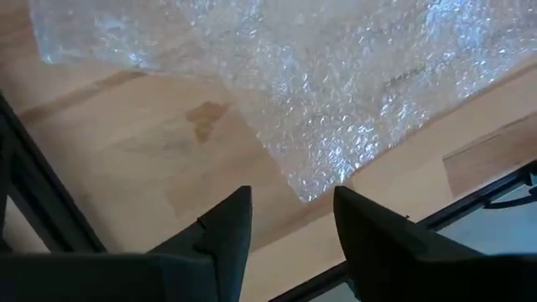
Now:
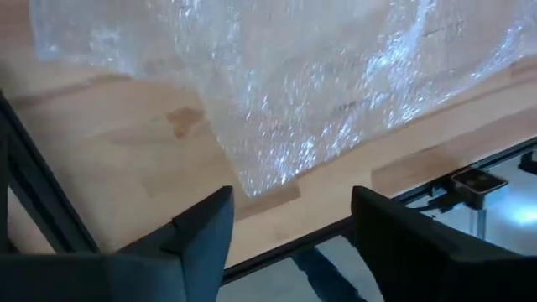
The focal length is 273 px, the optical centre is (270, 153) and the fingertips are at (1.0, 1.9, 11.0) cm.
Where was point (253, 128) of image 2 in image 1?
[296, 116]
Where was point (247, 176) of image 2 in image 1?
[298, 177]
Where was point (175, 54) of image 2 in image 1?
[193, 40]
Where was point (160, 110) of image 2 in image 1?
[178, 108]
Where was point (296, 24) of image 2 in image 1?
out of view
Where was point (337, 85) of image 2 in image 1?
[392, 46]
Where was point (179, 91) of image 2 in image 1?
[200, 84]
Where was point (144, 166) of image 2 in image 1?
[167, 176]
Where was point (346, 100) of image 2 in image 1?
[406, 64]
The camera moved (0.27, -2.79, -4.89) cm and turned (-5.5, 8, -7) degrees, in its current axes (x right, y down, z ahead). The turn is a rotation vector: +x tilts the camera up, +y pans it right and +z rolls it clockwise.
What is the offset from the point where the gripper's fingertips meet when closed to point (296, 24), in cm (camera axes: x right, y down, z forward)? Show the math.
Same point in image 1: out of view, so can't triangulate
Depth by eye ≈ 24.7 cm
Right of the camera = (x - centre x) · depth / focal length = (296 - 270) · 24.7 / 273 = 2.4 cm
Down from the camera = (y - centre y) · depth / focal length = (24 - 153) · 24.7 / 273 = -11.7 cm
Offset = (right, down, depth) - fingertips = (2.4, -11.7, 24.7) - (1.0, 1.9, 11.0) = (1.4, -13.6, 13.7) cm
If I closed now, would that point be between the fingertips? no
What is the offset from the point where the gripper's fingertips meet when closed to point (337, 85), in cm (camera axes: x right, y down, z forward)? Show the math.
Same point in image 1: (392, 46)
Lens distortion: small
With the camera's turn undone = (392, 46) rotated by (5.5, -8, 7) degrees = (366, 35)
Disparity in y = 35 - 85 = -50 px
Pixels from centre = 35 - 153 = -118 px
Depth = (focal length · move down - pixels from centre · move ahead) / disparity = (273 · (-2.79) - (-118) · (-4.89)) / (-50) = (-761.67 - 577.02) / (-50) = -1338.69 / (-50) = 26.8 cm
Right of the camera = (x - centre x) · depth / focal length = (337 - 270) · 26.8 / 273 = 6.6 cm
Down from the camera = (y - centre y) · depth / focal length = (85 - 153) · 26.8 / 273 = -6.7 cm
Offset = (right, down, depth) - fingertips = (6.6, -6.7, 26.8) - (1.0, 1.9, 11.0) = (5.6, -8.6, 15.8) cm
If I closed now, would that point be between the fingertips? no
